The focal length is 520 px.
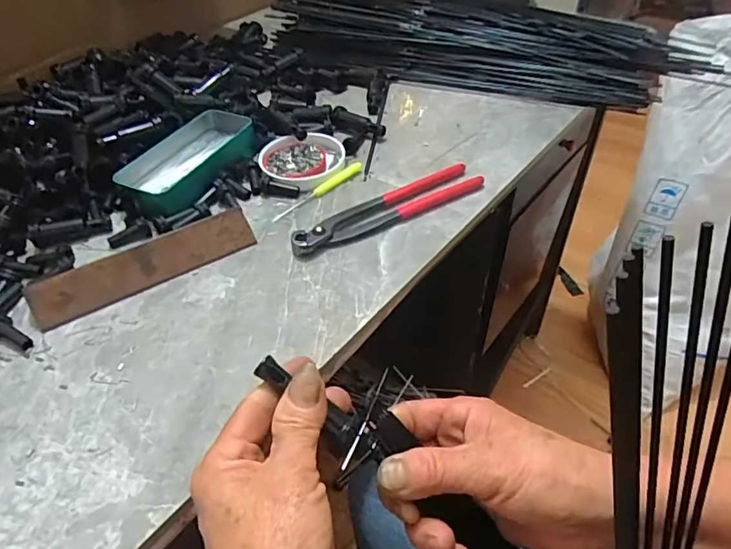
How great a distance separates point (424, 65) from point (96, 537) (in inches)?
25.61

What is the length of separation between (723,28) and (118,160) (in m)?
1.163

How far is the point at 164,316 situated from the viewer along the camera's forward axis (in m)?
0.415

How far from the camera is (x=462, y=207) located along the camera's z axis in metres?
0.504

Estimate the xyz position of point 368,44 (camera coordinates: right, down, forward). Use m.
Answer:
(0.005, -0.333, 0.748)

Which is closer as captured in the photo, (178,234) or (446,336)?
(178,234)

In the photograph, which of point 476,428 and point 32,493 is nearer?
point 476,428

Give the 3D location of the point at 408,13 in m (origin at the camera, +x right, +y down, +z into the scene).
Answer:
(0.063, -0.384, 0.762)

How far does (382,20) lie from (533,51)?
22.6 cm

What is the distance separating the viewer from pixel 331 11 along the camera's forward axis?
0.786 metres

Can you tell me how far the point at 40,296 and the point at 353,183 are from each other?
0.296 meters

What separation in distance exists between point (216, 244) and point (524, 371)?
1.041 meters

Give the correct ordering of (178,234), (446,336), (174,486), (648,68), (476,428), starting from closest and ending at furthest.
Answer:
(476,428)
(174,486)
(178,234)
(648,68)
(446,336)

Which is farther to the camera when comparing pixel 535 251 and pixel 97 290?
pixel 535 251

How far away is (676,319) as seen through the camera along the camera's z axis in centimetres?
117.7

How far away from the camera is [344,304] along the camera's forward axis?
0.414 meters

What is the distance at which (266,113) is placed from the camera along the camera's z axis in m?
0.603

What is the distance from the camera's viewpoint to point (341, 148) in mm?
566

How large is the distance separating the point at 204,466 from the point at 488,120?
52.0 centimetres

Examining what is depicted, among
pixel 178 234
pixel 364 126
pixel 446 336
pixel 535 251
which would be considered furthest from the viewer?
pixel 535 251

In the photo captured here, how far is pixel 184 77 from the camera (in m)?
0.662

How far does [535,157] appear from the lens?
1.831ft

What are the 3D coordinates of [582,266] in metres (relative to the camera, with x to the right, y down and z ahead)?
(0.655, -0.024, 1.563)
